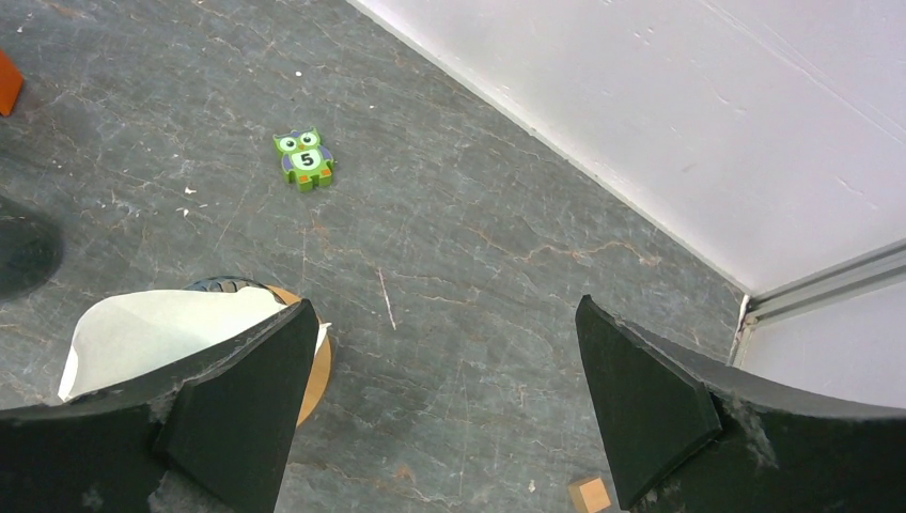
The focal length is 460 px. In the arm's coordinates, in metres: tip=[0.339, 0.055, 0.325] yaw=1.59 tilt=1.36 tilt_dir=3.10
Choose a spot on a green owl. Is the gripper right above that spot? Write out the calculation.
Green owl: pixel (307, 159)
Going straight down, the gripper lands at: (356, 423)
Offset right in the image: about -0.078 m
Offset up in the image: about 0.268 m
Image right, in the arm's axes = (cos(yaw), sin(yaw)) = (cos(1.59), sin(1.59)) = (-0.019, 1.000)
Image up, in the arm's axes = (-sin(yaw), cos(yaw)) = (-1.000, -0.019)
Move = offset right * image right + offset up * image up = -0.078 * (-0.019, 1.000) + 0.268 * (-1.000, -0.019) = (-0.267, -0.083) m
New position = tip + move = (0.339, 0.055) + (-0.267, -0.083) = (0.072, -0.028) m
Length of the move = sqrt((-0.267)^2 + (-0.083)^2) = 0.280 m
Lined up (within 0.02 m)? 0.280 >= 0.02, so no
